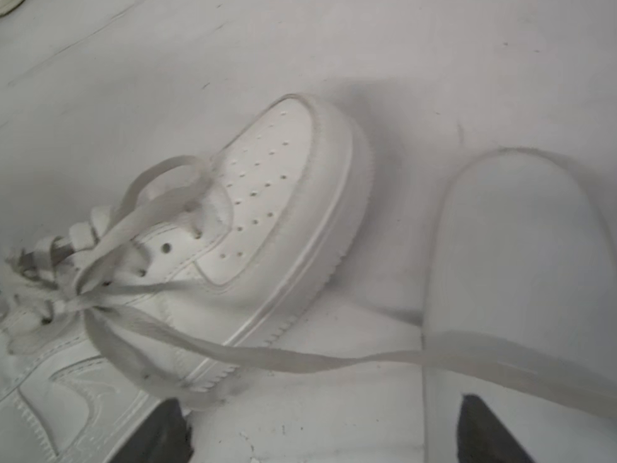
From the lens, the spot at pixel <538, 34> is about 23 centimetres away.
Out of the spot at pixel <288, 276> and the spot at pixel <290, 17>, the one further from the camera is the spot at pixel <290, 17>.
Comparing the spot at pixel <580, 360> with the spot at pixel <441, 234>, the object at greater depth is the spot at pixel <441, 234>.
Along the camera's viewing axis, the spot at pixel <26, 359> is 18 centimetres out.
